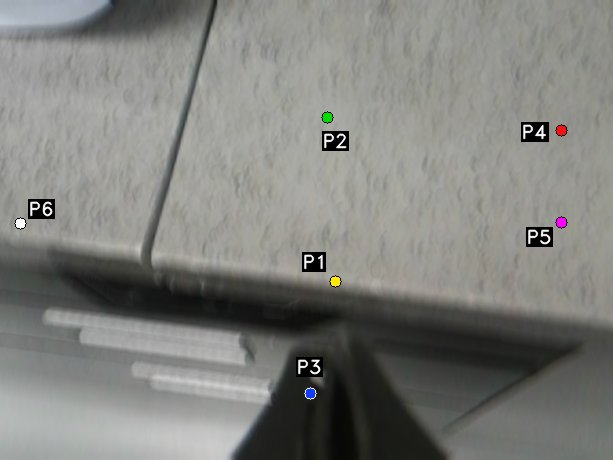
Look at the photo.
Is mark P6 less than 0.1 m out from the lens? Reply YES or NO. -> NO
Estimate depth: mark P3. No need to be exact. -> about 0.09 m
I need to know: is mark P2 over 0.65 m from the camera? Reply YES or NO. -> NO
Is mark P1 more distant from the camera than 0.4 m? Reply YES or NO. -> NO
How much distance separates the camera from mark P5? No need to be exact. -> about 0.28 m
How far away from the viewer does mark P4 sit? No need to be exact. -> about 0.30 m
